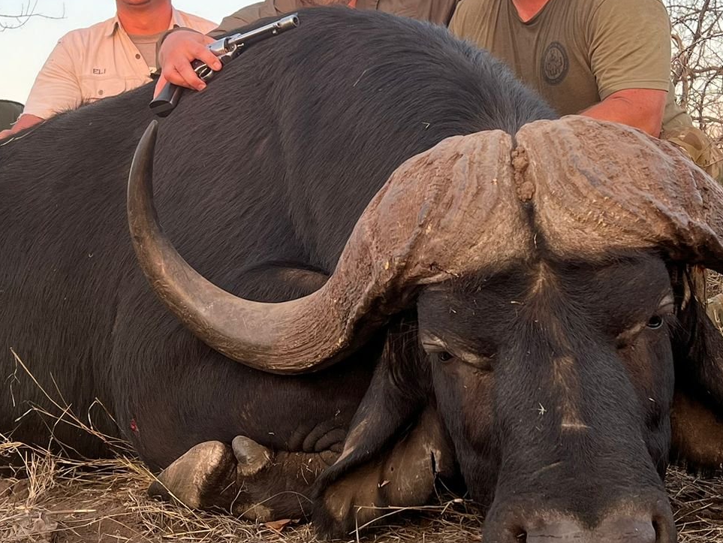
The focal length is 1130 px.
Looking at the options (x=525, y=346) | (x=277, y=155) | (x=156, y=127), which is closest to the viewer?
(x=525, y=346)

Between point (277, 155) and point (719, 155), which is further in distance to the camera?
point (719, 155)

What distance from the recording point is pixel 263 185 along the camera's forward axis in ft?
12.5

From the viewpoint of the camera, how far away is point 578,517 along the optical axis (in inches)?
93.7

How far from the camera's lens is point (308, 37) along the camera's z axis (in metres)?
3.99

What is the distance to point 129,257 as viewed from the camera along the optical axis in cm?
412

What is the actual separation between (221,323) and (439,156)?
83 centimetres

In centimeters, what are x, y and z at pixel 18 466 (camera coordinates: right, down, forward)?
(-133, 76, 450)

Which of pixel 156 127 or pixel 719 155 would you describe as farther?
pixel 719 155

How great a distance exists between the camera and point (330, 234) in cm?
350

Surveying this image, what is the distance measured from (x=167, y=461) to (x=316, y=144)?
1157 millimetres

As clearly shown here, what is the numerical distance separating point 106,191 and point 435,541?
1963mm

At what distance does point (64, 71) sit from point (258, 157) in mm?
2927

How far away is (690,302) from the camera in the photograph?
3036 millimetres

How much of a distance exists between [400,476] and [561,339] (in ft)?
2.54

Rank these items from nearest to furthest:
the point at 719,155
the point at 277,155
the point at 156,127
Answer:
the point at 156,127
the point at 277,155
the point at 719,155

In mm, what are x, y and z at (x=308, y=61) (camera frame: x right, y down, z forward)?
(-181, -723, 3886)

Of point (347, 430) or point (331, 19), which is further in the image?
point (331, 19)

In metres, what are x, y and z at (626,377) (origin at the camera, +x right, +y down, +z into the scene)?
(0.62, 0.25, 2.64)

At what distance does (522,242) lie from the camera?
104 inches

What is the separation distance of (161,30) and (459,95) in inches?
138

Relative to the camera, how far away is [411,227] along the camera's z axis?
2.73 metres

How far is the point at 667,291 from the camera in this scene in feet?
8.95
